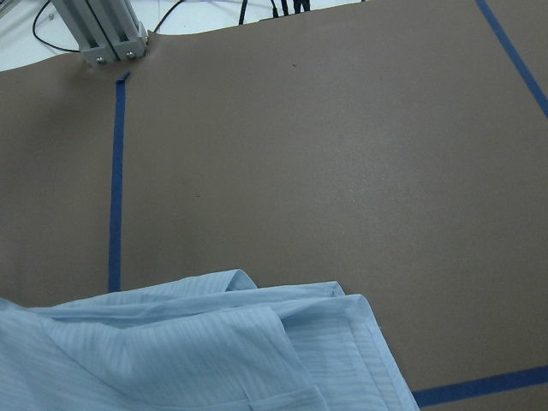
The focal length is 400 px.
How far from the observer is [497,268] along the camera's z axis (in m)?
0.296

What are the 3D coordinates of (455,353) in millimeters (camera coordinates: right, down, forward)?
(123, 102, 271)

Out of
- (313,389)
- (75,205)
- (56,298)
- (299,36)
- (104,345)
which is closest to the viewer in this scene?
(313,389)

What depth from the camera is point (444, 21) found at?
424 mm

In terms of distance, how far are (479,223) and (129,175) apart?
0.997 feet

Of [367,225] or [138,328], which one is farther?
[367,225]

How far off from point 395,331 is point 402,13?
34.3cm

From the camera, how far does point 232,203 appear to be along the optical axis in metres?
0.343

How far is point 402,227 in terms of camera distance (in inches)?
12.53

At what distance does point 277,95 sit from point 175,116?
0.104 m

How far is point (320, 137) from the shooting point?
1.206 ft

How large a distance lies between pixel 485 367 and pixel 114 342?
0.846 feet

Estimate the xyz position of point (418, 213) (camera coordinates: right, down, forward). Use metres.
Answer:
(0.117, 0.008, 0.323)

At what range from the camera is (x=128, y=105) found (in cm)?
40.8

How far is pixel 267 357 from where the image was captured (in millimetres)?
276

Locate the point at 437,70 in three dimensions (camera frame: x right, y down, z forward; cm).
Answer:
(16.1, -13.3, 39.3)

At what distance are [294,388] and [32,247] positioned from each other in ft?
0.818

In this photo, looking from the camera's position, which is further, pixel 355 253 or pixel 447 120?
pixel 447 120

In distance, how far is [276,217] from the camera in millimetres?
333

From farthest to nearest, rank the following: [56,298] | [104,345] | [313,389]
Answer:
[56,298] → [104,345] → [313,389]

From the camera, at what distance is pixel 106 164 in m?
0.375

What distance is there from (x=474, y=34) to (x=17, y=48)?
667 millimetres

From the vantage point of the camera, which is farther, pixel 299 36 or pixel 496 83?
pixel 299 36
